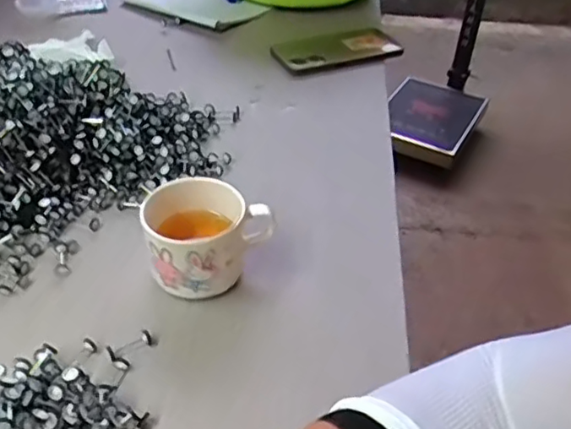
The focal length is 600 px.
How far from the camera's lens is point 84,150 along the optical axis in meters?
0.551

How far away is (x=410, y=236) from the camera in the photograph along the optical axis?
60.41 inches

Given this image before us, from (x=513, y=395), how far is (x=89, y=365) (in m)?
0.267

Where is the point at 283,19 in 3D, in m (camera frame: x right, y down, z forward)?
(-0.003, -0.265, 0.821)

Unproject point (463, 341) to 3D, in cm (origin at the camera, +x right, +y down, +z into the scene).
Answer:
(40.1, 28.7, 136.0)

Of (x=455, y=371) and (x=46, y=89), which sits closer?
(x=455, y=371)

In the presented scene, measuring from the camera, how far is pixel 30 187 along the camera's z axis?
1.634 ft

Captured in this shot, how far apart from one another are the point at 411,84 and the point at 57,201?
4.744 feet

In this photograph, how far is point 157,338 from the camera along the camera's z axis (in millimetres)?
424

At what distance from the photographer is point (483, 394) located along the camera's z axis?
1.049ft

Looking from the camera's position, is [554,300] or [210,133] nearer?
[210,133]

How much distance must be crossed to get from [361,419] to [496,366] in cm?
8.4

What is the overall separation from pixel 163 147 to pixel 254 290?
0.546 ft

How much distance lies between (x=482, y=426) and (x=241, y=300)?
0.209 metres

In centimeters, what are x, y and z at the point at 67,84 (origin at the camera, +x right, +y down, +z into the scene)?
(-20.2, -12.0, 55.9)

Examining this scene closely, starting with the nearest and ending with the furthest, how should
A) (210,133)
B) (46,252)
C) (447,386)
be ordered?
1. (447,386)
2. (46,252)
3. (210,133)

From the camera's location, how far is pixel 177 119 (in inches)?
23.97

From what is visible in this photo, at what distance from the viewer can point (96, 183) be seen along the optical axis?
538mm

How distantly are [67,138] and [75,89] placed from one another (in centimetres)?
5.6

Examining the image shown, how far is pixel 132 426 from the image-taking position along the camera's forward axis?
35.9cm

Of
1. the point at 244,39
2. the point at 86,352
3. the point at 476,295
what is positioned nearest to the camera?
the point at 86,352

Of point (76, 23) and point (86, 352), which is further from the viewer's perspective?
point (76, 23)

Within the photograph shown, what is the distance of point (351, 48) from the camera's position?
780 millimetres
